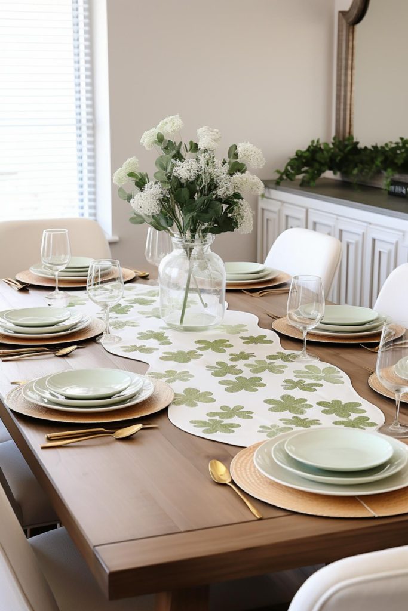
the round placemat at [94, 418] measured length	0.35 m
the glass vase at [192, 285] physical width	0.17 m
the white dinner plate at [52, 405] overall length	0.28 m
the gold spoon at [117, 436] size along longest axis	0.21 m
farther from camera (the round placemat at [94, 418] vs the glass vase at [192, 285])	the glass vase
